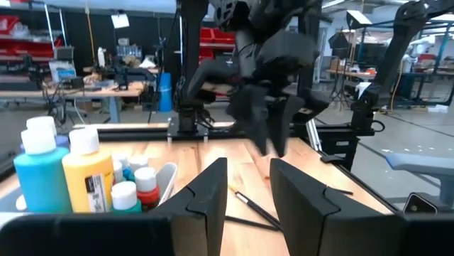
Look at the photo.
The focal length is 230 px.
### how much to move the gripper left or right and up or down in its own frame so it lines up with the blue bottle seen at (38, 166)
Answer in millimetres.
left 212, down 63

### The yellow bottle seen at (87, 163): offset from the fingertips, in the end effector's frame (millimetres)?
left 162, down 61, forward 121

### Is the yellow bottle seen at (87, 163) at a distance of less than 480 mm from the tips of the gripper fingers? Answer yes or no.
yes

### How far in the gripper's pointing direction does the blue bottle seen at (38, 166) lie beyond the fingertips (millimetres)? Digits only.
116

